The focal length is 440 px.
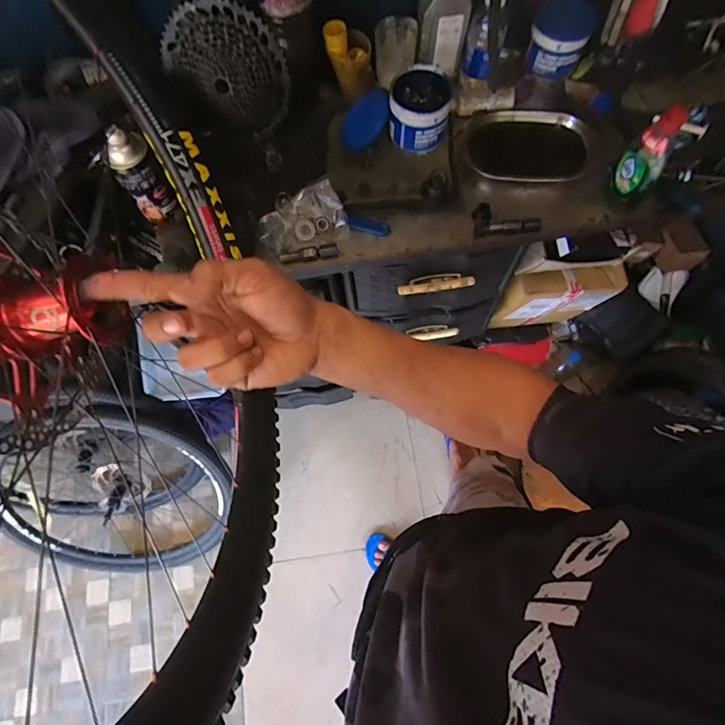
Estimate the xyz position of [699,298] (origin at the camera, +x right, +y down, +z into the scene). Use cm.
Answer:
(91.6, -17.5, 119.6)

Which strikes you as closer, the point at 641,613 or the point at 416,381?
the point at 641,613

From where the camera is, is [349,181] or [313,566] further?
[313,566]

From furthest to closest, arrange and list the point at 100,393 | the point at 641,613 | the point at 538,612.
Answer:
the point at 100,393, the point at 538,612, the point at 641,613

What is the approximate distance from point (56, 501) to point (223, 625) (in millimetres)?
1215

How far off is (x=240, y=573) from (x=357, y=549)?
37.41 inches

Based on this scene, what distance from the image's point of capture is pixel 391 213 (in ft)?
2.403

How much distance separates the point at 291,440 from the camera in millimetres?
1472

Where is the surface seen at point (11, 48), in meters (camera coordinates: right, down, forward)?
(-0.613, -0.548, 0.767)

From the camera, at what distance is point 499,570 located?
1.195 feet

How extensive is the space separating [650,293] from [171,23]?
127.8 centimetres

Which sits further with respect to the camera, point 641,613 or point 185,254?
point 185,254

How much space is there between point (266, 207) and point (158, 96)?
255 mm

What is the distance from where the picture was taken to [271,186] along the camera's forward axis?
2.551ft

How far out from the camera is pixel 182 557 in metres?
1.386

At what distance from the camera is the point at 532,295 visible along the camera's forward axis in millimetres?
1052

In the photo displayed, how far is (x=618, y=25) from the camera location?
0.734 metres

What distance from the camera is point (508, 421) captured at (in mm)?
385

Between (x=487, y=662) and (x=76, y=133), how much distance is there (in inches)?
32.39

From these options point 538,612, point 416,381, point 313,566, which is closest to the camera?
point 538,612

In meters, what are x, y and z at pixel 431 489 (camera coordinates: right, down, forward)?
(0.223, 0.410, 1.418)

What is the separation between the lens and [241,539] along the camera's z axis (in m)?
0.506

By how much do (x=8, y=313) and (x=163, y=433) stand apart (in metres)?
0.813
